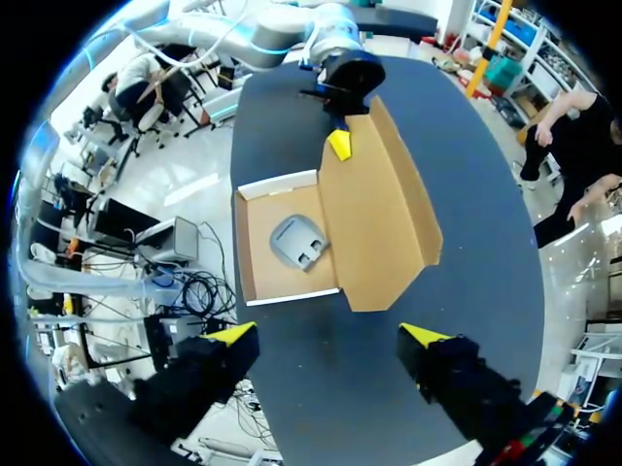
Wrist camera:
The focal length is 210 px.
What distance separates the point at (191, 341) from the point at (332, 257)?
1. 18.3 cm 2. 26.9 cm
2
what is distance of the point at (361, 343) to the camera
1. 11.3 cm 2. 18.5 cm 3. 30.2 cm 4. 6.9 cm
3
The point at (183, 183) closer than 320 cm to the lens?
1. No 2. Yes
2
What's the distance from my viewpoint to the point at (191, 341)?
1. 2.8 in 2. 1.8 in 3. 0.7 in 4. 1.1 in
1
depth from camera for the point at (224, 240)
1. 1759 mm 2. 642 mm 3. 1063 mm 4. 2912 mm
3
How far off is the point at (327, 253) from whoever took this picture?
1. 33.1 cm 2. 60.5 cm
1
